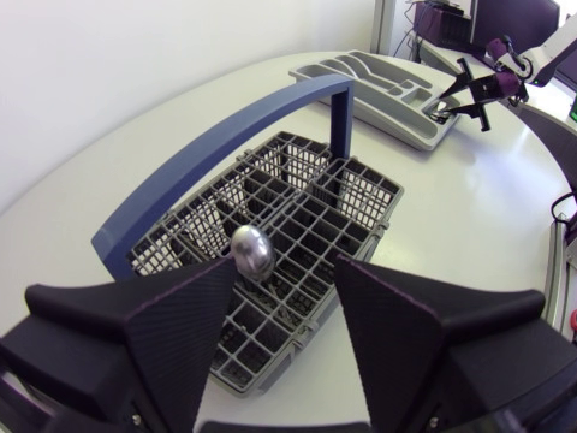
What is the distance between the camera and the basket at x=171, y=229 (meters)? about 0.217 m
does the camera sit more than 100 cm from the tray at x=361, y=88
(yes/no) no
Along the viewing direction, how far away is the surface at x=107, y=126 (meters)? about 0.527 m
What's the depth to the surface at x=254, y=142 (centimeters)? about 47.5 cm
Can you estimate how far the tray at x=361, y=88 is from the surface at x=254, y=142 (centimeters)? about 27.4 cm
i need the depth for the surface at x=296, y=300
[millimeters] about 178 mm
